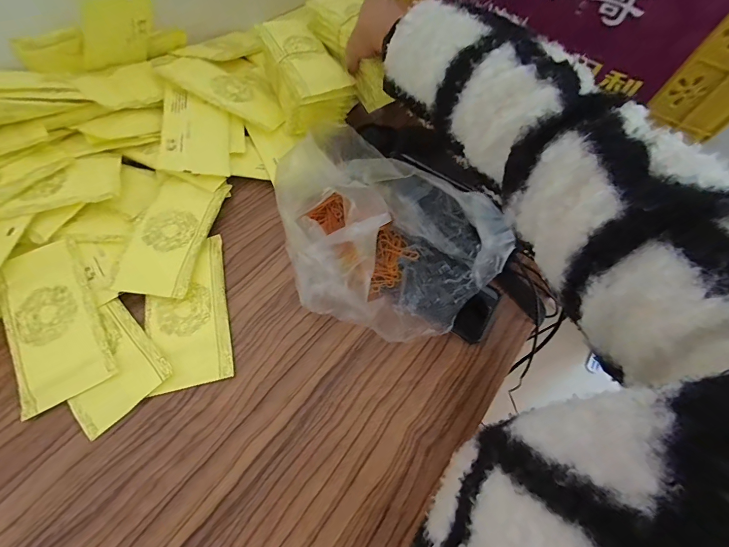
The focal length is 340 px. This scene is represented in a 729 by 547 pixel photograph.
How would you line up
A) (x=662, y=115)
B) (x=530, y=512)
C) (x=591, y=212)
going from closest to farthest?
(x=530, y=512)
(x=591, y=212)
(x=662, y=115)

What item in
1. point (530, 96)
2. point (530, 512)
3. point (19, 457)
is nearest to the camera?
point (530, 512)

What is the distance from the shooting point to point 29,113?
39.5cm

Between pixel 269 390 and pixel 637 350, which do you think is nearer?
pixel 637 350

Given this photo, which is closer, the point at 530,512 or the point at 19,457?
the point at 530,512

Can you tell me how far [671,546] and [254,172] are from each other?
0.49 metres

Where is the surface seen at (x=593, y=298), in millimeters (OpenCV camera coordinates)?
(136, 15, 200)

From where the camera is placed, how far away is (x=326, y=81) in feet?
1.46

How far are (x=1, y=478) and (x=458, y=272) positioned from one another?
0.46 metres

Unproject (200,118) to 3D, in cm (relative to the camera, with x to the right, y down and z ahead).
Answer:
(-22.5, -21.2, 46.1)

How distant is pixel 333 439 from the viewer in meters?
0.33

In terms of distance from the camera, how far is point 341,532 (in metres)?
0.29

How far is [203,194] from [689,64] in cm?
55.6

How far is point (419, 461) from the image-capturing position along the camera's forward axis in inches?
12.61

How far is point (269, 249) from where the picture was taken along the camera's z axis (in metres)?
0.42

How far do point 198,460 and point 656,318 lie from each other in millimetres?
359

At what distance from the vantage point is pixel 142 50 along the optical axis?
48.1 cm

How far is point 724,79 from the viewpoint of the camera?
332 millimetres

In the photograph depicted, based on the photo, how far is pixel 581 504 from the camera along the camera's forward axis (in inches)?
6.06

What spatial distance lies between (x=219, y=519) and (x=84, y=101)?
0.50 metres

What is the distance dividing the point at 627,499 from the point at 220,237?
1.384ft

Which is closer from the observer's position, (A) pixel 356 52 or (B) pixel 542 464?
(B) pixel 542 464

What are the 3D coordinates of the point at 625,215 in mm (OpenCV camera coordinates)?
(144, -32, 186)
